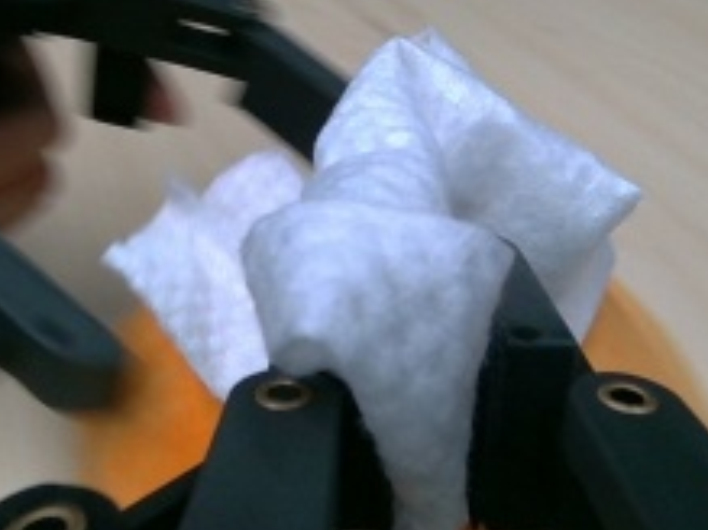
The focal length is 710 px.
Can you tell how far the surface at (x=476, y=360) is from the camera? 3.1 inches.
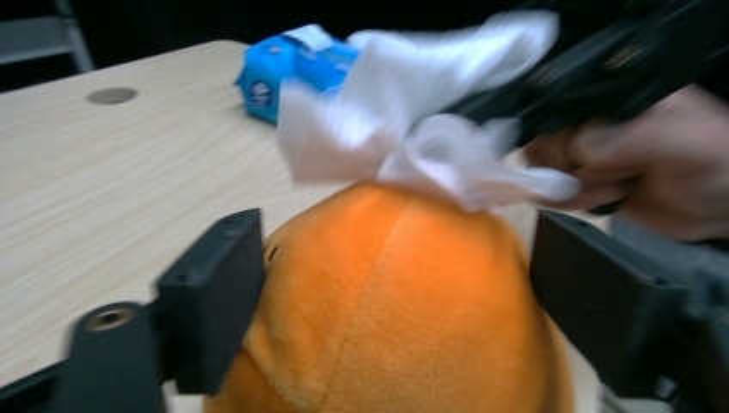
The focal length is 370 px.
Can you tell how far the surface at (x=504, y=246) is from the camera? 3.8 inches.
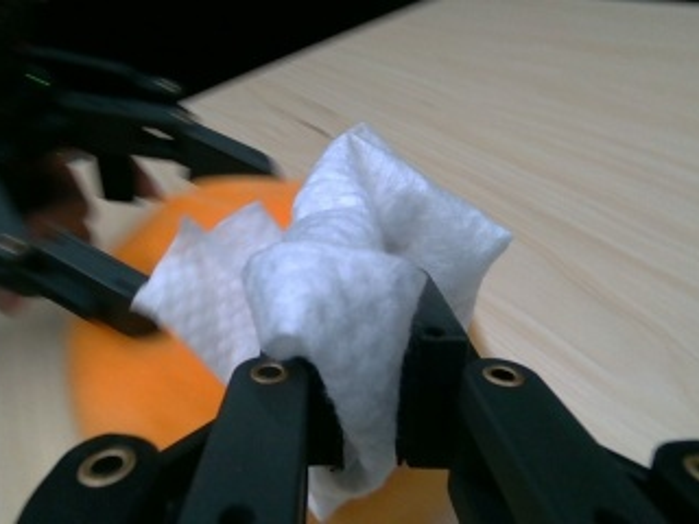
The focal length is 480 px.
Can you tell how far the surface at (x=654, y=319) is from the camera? 7.9 inches.
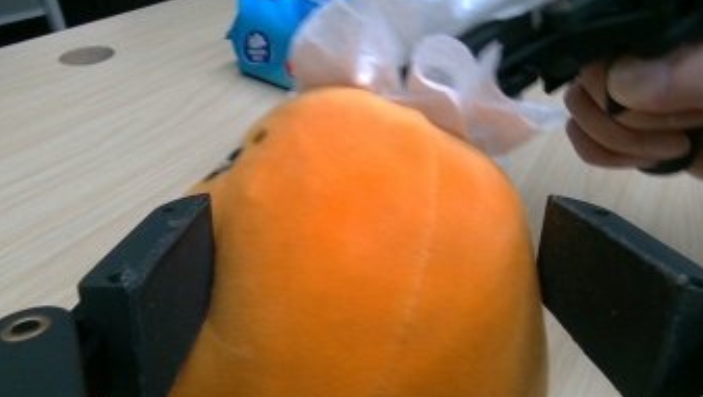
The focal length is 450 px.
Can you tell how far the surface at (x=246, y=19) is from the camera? 14.5 inches.
